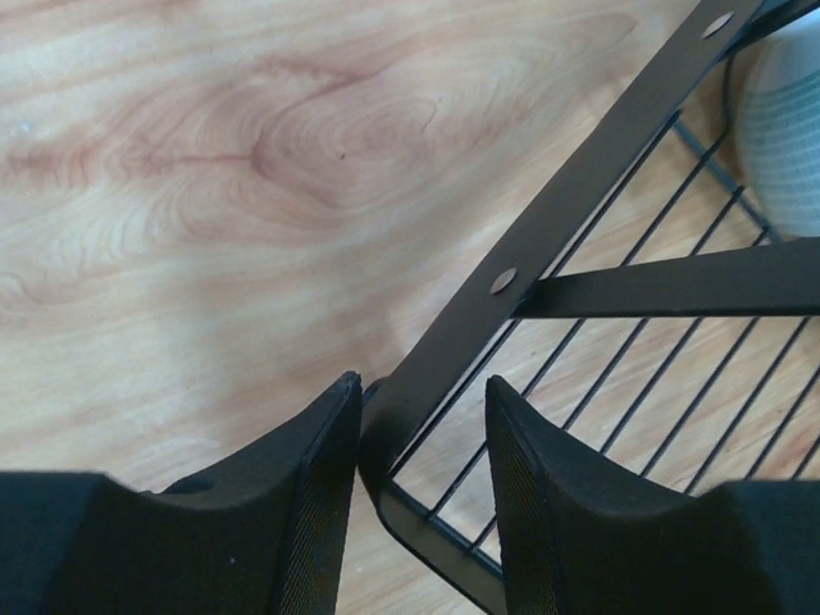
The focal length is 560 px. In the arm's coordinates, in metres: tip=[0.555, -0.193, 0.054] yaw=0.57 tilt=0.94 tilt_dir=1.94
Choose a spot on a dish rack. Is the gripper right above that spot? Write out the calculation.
Dish rack: at (677, 355)
Spot straight below the gripper: (422, 381)
Gap right in the image ≈ 0.112 m
Gap up in the image ≈ 0.006 m
Image right, in the arm's axes = (cos(yaw), sin(yaw)) = (cos(0.57), sin(0.57)) = (0.842, 0.540)
Image up, in the arm's axes = (-sin(yaw), cos(yaw)) = (-0.540, 0.842)
Move = gap right × image right + gap up × image up = 0.112 × (0.842, 0.540) + 0.006 × (-0.540, 0.842) = (0.091, 0.066) m
New position = tip + move = (0.555, -0.193) + (0.091, 0.066) = (0.646, -0.127) m
Distance to move = √(0.091² + 0.066²) = 0.112 m
Lined up (within 0.02 m)? 0.112 ≥ 0.02, so no
